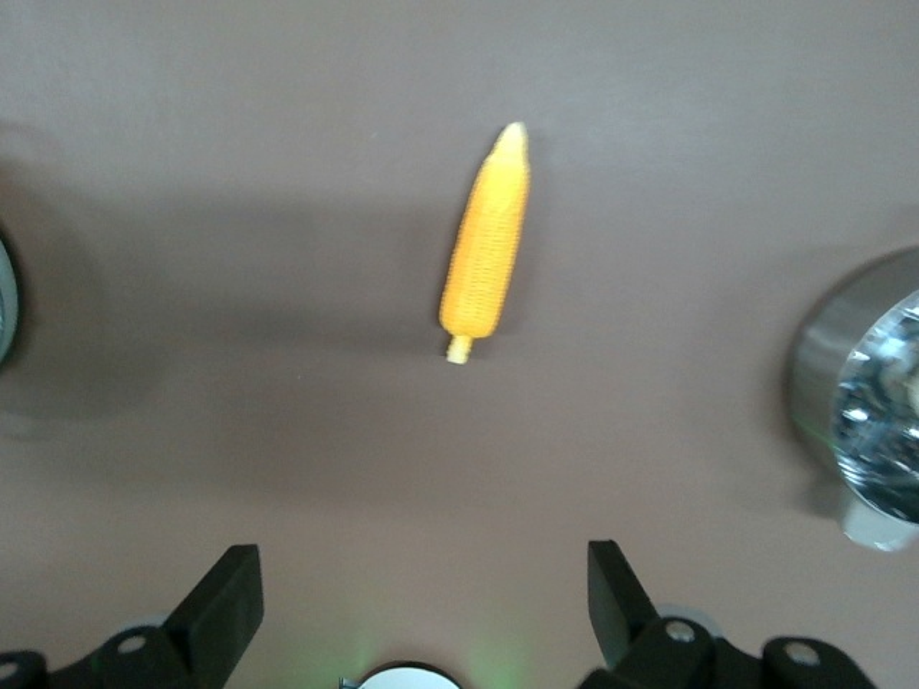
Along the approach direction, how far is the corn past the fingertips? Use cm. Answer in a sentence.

Along the gripper's pointing direction, the corn lies ahead of the fingertips by 30.9 cm.

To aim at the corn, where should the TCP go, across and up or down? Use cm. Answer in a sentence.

The end effector points straight at the corn after shifting 3.8 cm to the right and 12.7 cm up.

